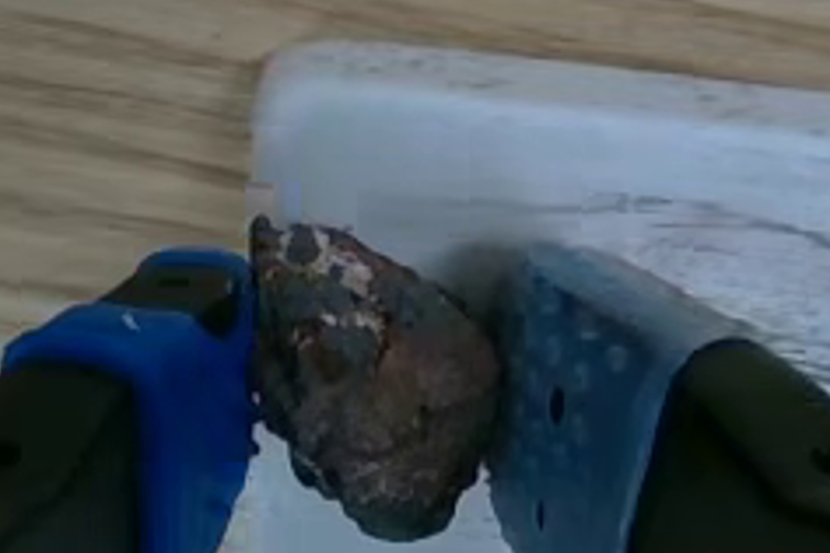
- the mineral at (358,365) width (real): 25 mm
- 3D distance between the mineral at (358,365) and the streak plate at (740,208): 37 mm
- sensor-to-mineral at (358,365) distance: 128 mm
